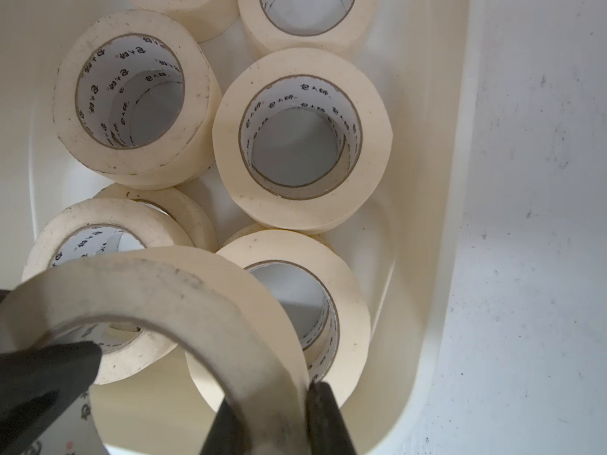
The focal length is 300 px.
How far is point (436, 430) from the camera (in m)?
0.241
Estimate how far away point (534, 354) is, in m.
0.241
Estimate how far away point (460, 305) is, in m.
0.249
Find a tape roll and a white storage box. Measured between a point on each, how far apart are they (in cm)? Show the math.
Tape roll: pixel (137, 91), depth ≈ 26.5 cm
White storage box: pixel (14, 180), depth ≈ 24.2 cm
Gap across the image ≈ 12.1 cm
Depth gap = 26.5 − 24.2 = 2.3 cm
Straight-line distance = √(gap across the image² + depth gap²) = √(12.1² + 2.3²) = 12.3 cm
